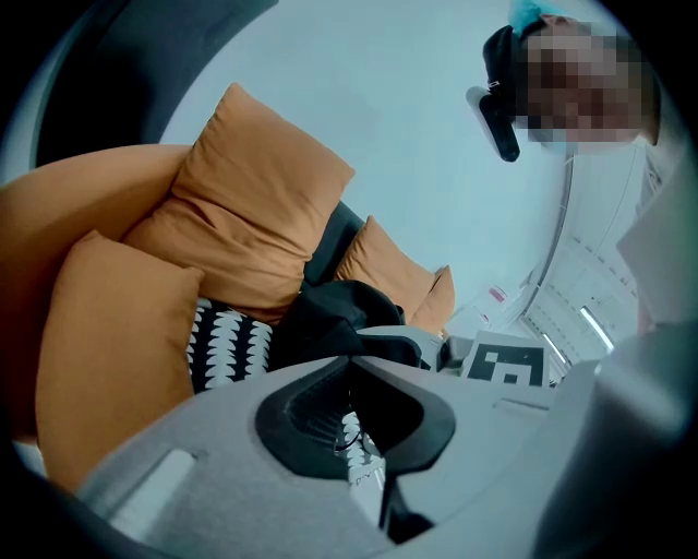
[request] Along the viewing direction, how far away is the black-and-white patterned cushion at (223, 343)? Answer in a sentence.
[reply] In this image, the depth of the black-and-white patterned cushion at (223, 343) is roughly 21.0 cm.
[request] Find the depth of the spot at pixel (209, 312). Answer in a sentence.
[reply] Relative to the camera, the spot at pixel (209, 312) sits at a depth of 21.9 cm.
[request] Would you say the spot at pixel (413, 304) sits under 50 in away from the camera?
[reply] yes
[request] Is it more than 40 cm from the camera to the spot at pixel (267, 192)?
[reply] no
